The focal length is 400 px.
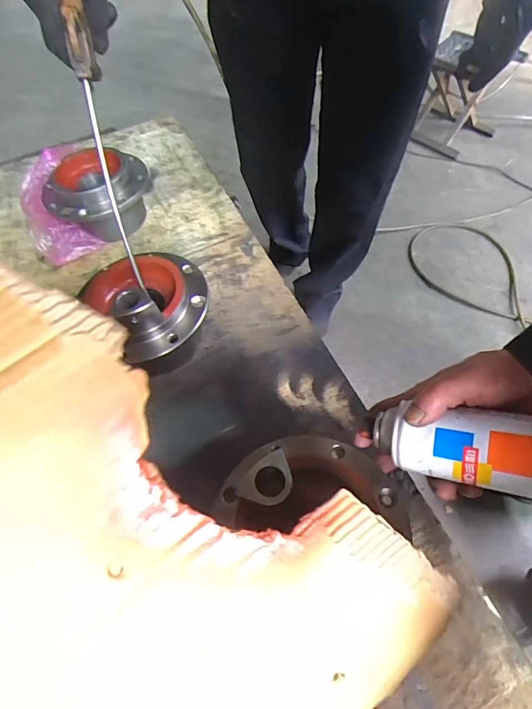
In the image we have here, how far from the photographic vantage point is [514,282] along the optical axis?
3.990 ft

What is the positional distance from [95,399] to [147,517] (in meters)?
0.064

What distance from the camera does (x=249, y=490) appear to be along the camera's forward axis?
33.0 centimetres

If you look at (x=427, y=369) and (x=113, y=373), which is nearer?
(x=113, y=373)

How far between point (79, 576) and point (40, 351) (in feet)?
0.365

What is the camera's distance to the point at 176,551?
20.6cm

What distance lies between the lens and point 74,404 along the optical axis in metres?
0.189

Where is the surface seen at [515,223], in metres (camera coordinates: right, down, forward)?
(0.845, -0.443, 1.360)

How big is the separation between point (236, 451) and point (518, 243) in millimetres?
1290

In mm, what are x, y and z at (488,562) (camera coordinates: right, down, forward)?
(447, 419, 808)

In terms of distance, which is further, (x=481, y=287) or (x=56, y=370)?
(x=481, y=287)

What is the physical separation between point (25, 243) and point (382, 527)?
808mm

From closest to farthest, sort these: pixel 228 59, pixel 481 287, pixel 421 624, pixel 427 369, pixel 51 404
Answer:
1. pixel 51 404
2. pixel 421 624
3. pixel 228 59
4. pixel 427 369
5. pixel 481 287

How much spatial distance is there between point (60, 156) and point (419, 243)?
105.9 centimetres

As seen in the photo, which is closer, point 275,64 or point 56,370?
point 56,370

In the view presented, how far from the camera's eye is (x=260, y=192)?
103.3 centimetres

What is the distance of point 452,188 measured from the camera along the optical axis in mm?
1470

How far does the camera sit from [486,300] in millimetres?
1202

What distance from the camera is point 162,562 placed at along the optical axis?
205 mm

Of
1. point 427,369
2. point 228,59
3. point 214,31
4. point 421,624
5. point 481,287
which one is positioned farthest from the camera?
point 481,287

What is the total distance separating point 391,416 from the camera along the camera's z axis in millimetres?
350

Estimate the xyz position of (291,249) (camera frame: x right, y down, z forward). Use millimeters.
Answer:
(76, -318, 1213)

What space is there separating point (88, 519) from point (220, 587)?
0.259 feet
